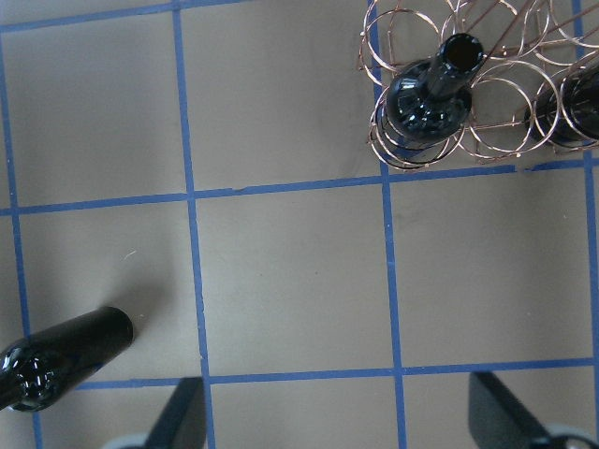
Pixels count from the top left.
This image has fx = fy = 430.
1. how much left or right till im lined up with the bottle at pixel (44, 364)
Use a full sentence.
I need to move sideways to line up with the bottle at pixel (44, 364), and the move is 25.5 centimeters to the left.
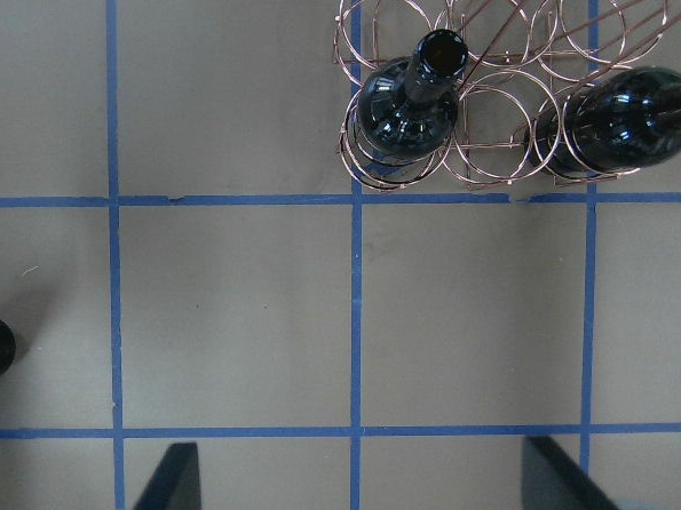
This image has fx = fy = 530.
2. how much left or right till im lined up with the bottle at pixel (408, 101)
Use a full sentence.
I need to move sideways to line up with the bottle at pixel (408, 101), and the move is 4.6 centimeters to the right.
